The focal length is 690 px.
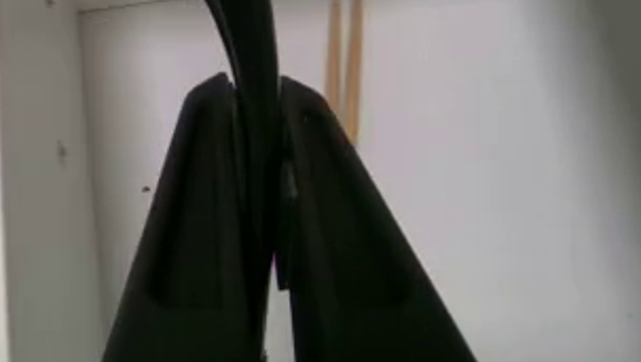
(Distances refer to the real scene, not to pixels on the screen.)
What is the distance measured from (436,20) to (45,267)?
0.21 metres

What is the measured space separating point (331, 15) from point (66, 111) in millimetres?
130

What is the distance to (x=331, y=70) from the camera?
30.9 cm

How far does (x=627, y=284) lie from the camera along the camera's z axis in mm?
306

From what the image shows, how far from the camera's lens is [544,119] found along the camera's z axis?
319mm

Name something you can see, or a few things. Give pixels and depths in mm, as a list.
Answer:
- chopsticks [354,58]: 312 mm

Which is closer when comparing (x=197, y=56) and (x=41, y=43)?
(x=41, y=43)

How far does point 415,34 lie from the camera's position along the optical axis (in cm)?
32.0

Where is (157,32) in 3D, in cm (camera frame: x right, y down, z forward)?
(-7.6, -6.9, 30.8)

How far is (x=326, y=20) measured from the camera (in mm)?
316

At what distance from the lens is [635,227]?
312mm

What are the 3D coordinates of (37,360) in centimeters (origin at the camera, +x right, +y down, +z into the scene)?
(-7.2, 4.6, 16.9)

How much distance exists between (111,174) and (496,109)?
172 millimetres

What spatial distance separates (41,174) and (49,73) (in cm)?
4.8

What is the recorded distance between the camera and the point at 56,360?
0.19 m

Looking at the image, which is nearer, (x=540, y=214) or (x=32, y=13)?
(x=32, y=13)

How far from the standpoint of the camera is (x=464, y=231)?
0.30 metres
